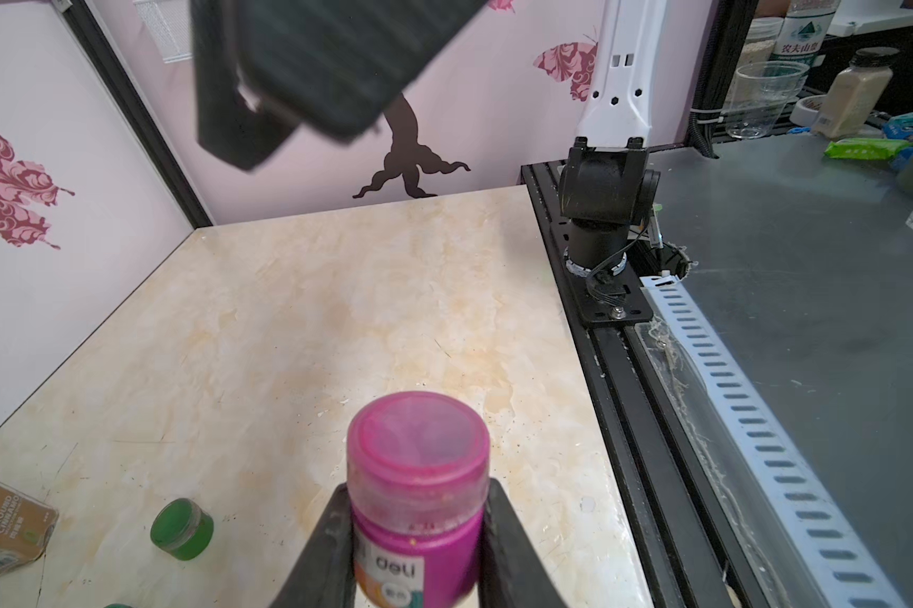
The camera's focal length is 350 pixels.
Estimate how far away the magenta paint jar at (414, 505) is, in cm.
7.7
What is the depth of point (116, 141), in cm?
66.4
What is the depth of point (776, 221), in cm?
45.8
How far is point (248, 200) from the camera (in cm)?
80.1
